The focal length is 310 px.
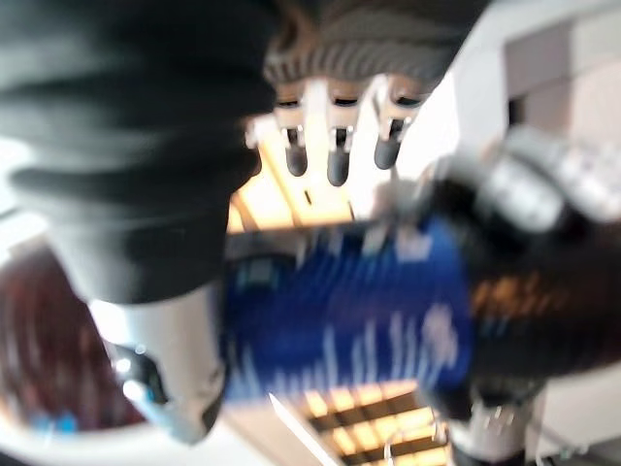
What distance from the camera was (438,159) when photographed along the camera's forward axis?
0.314 feet

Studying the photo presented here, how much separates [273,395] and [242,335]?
1.7 centimetres

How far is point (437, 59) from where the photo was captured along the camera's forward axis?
0.259 feet

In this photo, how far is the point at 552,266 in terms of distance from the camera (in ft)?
0.22

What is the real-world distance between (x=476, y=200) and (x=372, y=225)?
0.03 m

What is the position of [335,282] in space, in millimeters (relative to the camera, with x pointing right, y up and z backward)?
(9, -8, -68)

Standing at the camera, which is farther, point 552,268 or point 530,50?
point 530,50

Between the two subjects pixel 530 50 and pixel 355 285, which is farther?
pixel 530 50

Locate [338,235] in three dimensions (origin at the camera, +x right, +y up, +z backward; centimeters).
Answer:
(1.0, 0.3, -7.5)

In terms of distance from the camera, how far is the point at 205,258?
0.164 ft

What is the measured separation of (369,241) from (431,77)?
0.06 metres

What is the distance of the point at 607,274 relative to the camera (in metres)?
0.07

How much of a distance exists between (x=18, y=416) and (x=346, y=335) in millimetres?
79

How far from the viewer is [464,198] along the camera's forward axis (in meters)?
0.08

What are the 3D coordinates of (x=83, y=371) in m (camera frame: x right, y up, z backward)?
(-0.050, -0.029, -0.072)

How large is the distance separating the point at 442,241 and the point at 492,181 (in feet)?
0.08

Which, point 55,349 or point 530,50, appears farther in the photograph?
point 530,50

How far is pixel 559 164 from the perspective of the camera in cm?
7.8

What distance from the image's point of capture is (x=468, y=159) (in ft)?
0.28

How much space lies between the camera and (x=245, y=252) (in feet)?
0.24

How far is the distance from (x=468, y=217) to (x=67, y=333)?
0.338 ft
